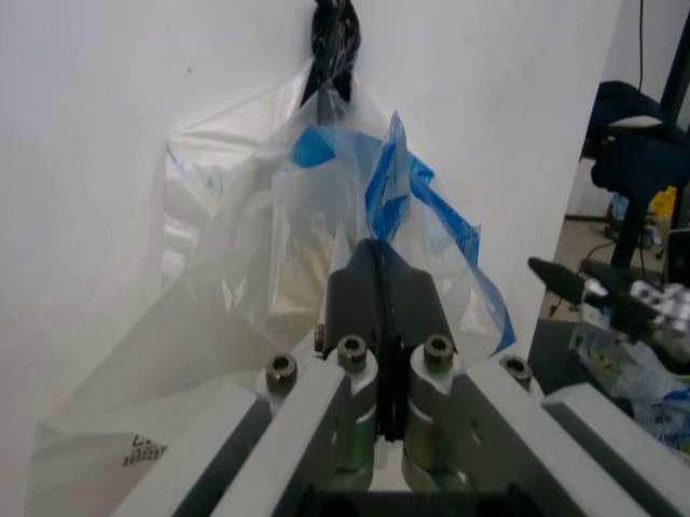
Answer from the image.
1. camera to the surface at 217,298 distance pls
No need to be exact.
13 inches.
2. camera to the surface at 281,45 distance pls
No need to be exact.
13 inches.
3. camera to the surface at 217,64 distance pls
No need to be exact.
12 inches.
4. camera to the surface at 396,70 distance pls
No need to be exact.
15 inches.
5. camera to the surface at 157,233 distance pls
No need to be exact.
12 inches.
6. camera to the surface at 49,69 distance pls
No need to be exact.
10 inches.
